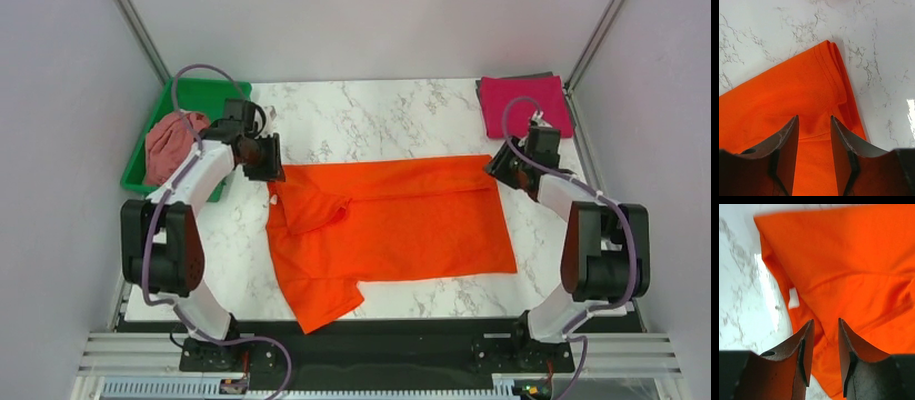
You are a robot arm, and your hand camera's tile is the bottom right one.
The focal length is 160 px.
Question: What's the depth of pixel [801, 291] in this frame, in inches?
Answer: Approx. 8.6 in.

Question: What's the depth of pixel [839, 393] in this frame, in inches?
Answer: Approx. 12.3 in.

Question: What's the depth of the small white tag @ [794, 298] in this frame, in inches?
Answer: Approx. 8.9 in.

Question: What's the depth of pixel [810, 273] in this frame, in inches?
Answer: Approx. 8.3 in.

